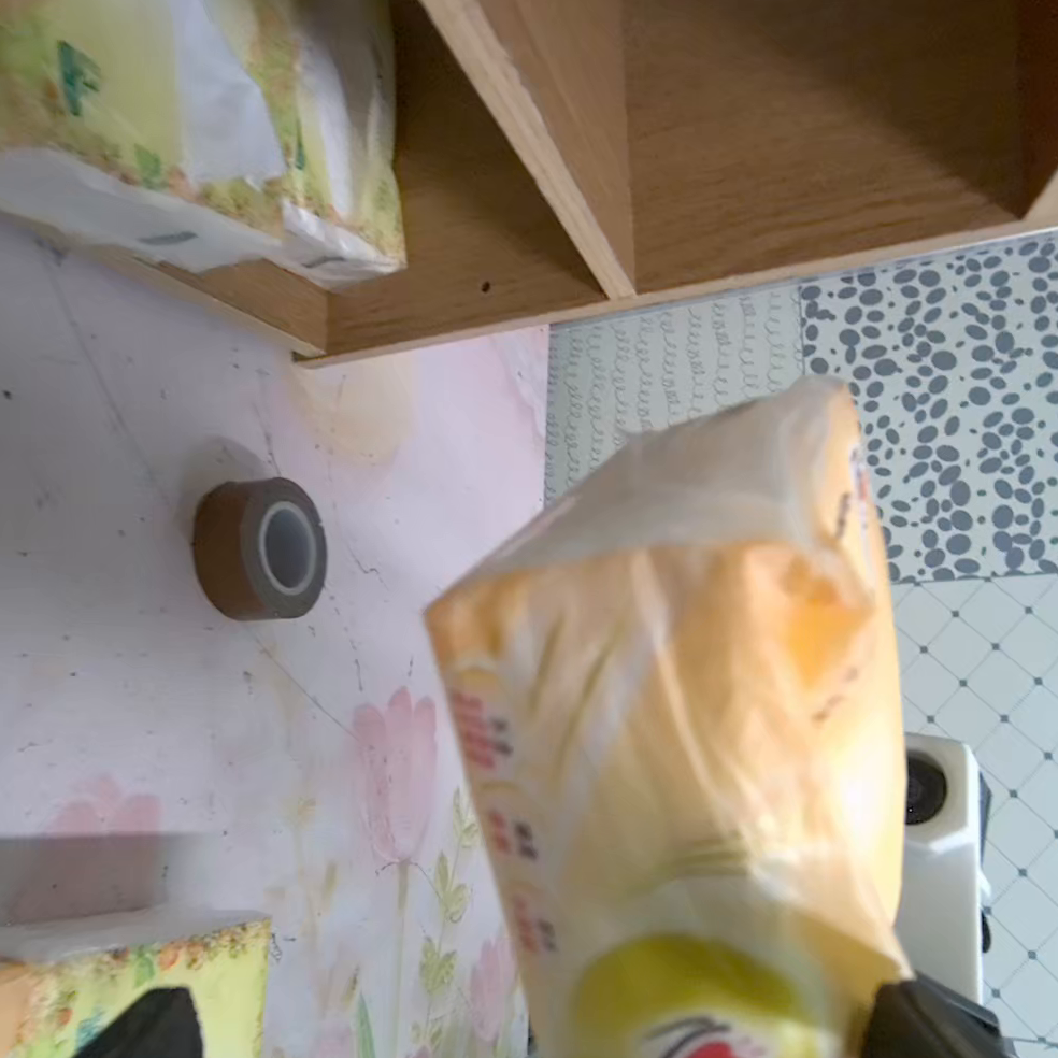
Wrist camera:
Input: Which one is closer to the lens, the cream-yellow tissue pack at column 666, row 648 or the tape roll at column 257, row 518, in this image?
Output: cream-yellow tissue pack
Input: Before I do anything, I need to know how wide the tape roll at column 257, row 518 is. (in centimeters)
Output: 5.6
